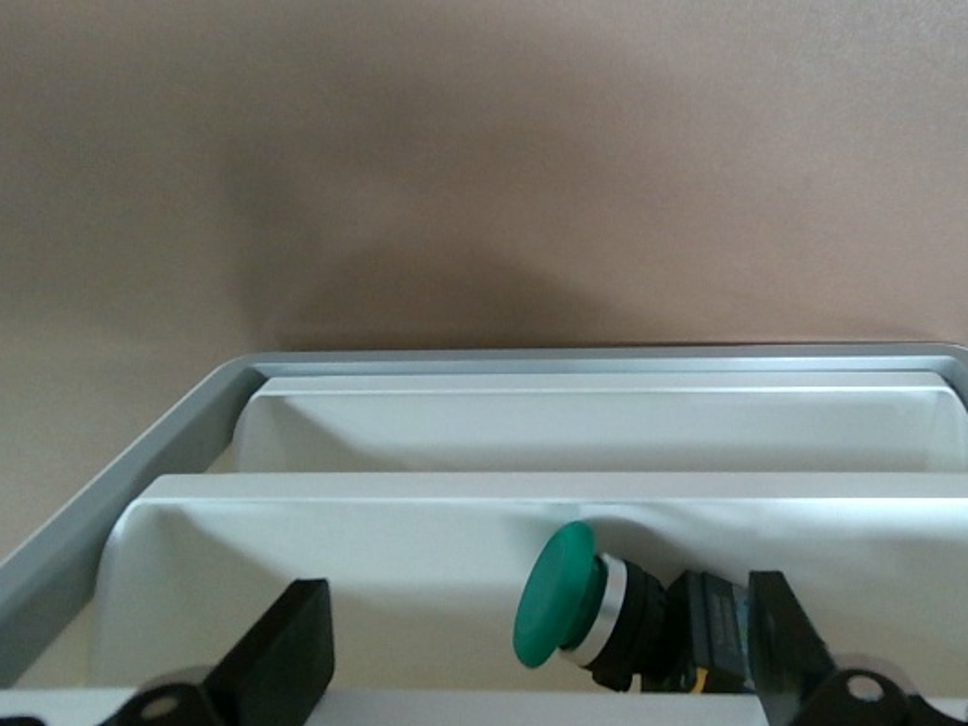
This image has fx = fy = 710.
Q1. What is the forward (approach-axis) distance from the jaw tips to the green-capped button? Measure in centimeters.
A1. 1.2 centimetres

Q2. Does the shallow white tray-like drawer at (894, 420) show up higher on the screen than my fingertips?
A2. yes

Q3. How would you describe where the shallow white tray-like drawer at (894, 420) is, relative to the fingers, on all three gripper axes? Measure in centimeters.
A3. 11.6 centimetres right, 2.2 centimetres up, 8.3 centimetres forward

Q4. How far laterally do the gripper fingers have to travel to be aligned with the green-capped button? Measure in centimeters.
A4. 0.5 centimetres right

